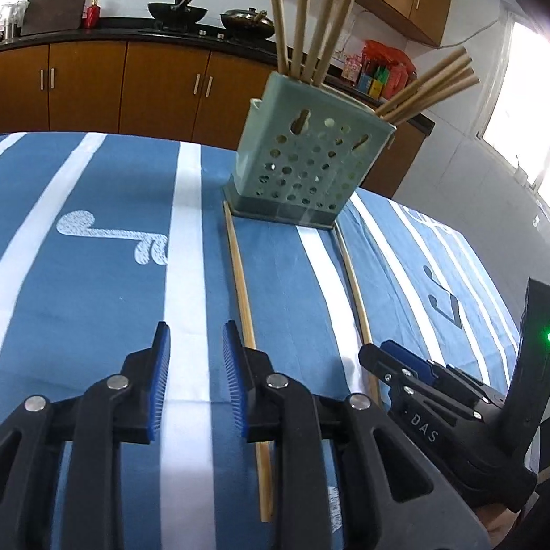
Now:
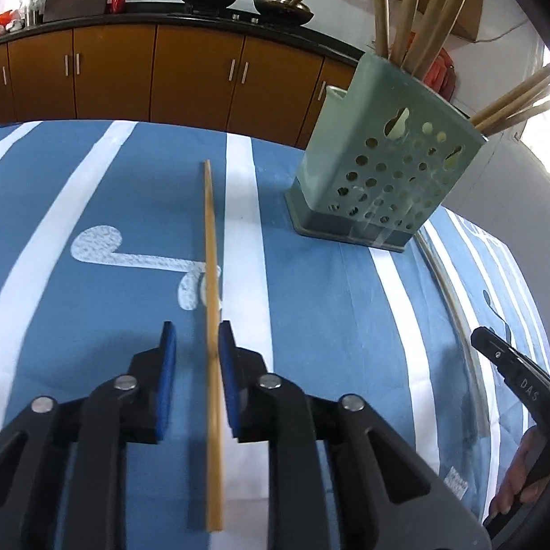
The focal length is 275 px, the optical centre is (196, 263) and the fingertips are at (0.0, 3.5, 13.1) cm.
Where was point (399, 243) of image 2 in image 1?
[325, 222]
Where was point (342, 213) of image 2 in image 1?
[266, 197]
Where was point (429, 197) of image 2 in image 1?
[344, 180]
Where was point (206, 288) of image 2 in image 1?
[156, 250]
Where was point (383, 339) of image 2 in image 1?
[305, 290]
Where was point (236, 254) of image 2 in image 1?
[179, 229]
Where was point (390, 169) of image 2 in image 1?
[302, 159]
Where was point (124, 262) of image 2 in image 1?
[96, 234]
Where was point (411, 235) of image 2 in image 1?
[335, 215]
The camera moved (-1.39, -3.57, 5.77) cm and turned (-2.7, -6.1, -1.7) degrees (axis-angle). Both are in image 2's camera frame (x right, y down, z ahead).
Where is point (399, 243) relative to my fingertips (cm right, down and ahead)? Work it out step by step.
In image 1: (325, 222)
Lens distortion: too large to triangulate
Depth ≈ 20.9 cm
Right of the camera ≈ 19.2 cm
Down from the camera ≈ -1.9 cm
Offset = (right, down, depth) − fingertips = (19.2, -1.9, 20.9) − (0.0, 3.5, 13.1) = (19.2, -5.4, 7.8) cm
Would closing now pinch that exact spot? no
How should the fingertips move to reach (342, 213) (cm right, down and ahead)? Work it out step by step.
In image 1: (266, 197)
Lens distortion: too large to triangulate
Depth ≈ 18.5 cm
Right of the camera ≈ 11.0 cm
Down from the camera ≈ -3.8 cm
Offset = (right, down, depth) − fingertips = (11.0, -3.8, 18.5) − (0.0, 3.5, 13.1) = (11.0, -7.3, 5.4) cm
Would closing now pinch that exact spot? no
